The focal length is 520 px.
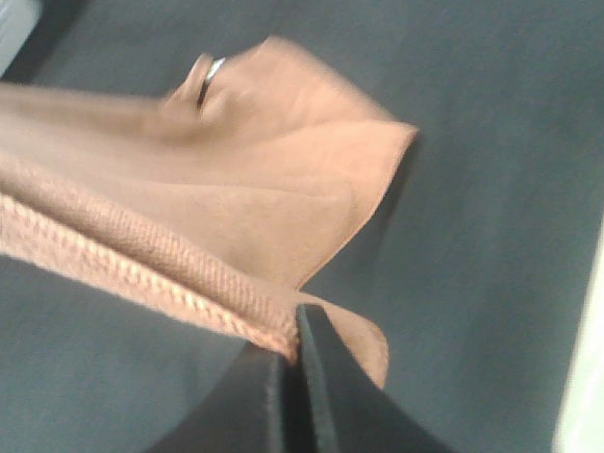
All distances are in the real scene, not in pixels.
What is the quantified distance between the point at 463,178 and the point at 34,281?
428 mm

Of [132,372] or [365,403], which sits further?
[132,372]

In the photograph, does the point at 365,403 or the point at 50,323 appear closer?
the point at 365,403

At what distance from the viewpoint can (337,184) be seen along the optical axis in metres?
0.49

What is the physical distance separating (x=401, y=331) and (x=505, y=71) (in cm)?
28.5

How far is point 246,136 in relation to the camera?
0.52 meters

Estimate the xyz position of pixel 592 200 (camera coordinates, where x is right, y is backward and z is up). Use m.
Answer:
(0.269, -0.493, 0.024)

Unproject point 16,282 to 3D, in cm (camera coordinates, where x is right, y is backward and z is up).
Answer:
(-27.9, -50.8, -5.5)

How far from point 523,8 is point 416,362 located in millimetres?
383

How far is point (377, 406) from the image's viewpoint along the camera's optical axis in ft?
0.26

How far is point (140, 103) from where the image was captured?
54.4 centimetres

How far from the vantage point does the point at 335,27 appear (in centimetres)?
56.1

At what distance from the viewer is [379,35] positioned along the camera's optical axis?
55.5 centimetres

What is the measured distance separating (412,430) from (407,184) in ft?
1.48

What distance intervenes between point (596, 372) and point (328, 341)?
1.431 feet

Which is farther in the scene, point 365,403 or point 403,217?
point 403,217

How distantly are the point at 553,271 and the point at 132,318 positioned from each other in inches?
15.26

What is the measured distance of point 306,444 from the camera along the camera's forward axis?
0.10 m

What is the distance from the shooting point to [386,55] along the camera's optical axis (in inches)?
21.54

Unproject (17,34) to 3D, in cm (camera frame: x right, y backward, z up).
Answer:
(-32.0, -57.8, 21.6)

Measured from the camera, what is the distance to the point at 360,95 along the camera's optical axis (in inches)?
21.08
